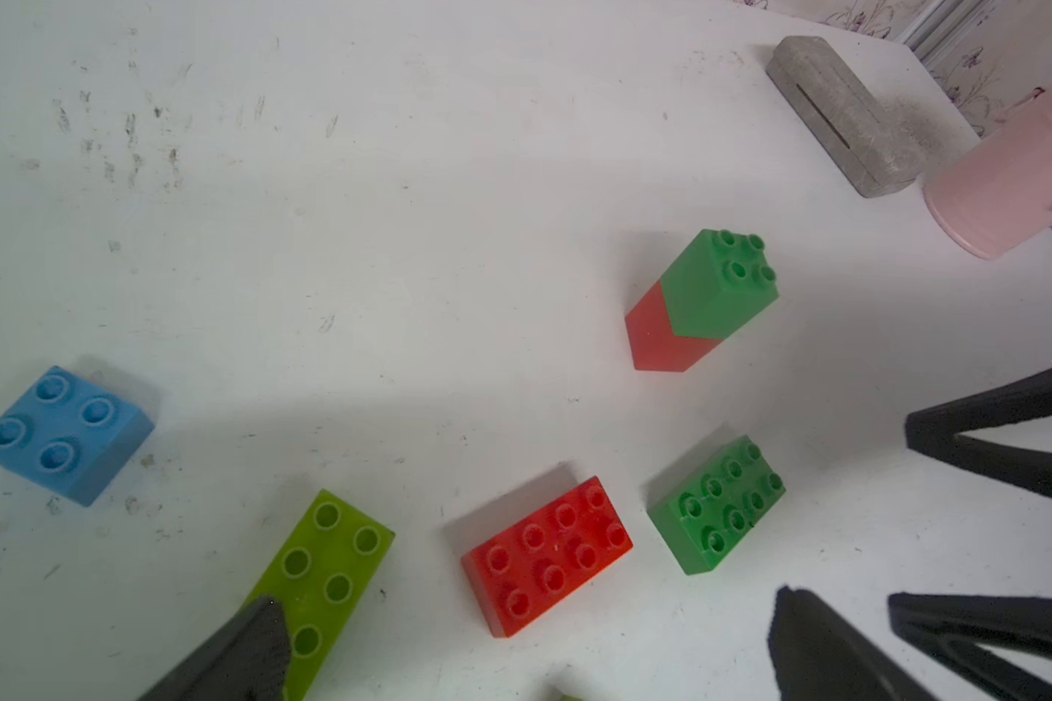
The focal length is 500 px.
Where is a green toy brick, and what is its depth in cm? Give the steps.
Location: (719, 282)
Edges: (704, 229), (732, 333)
Span in the image = √((732 − 704)² + (333 − 229)²) = 108 px
True span ≈ 4.9 cm
Distance from the camera = focal length × true span / span in the image = 500 × 4.9 / 108 = 22.7 cm
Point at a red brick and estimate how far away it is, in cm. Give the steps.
Location: (560, 545)
Edges: (478, 601), (617, 517)
Span in the image = √((617 − 478)² + (601 − 517)²) = 162 px
True span ≈ 6.4 cm
Distance from the camera = focal length × true span / span in the image = 500 × 6.4 / 162 = 19.8 cm
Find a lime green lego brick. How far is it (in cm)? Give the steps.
Location: (317, 576)
Edges: (254, 588), (338, 636)
Span in the image = √((338 − 254)² + (636 − 588)²) = 97 px
True span ≈ 3.1 cm
Distance from the camera = focal length × true span / span in the image = 500 × 3.1 / 97 = 16.0 cm
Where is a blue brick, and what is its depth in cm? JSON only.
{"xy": [70, 430], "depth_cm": 16.5}
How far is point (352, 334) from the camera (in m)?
0.231
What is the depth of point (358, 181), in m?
0.271
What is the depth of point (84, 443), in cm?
16.4
